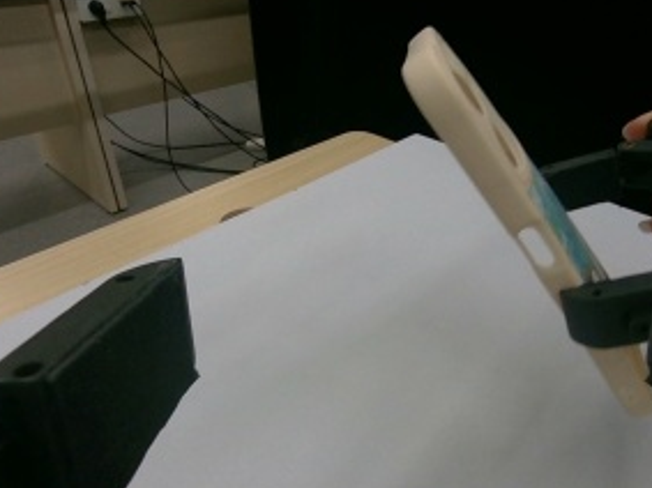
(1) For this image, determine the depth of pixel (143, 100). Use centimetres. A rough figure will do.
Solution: 165 centimetres
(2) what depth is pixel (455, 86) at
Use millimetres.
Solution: 141 millimetres
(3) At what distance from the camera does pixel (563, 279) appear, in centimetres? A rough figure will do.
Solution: 16 centimetres
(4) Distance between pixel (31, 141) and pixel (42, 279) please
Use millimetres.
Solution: 2147 millimetres
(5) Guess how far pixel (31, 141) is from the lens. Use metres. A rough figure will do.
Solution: 2.25 metres
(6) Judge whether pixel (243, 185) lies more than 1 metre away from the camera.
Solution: no
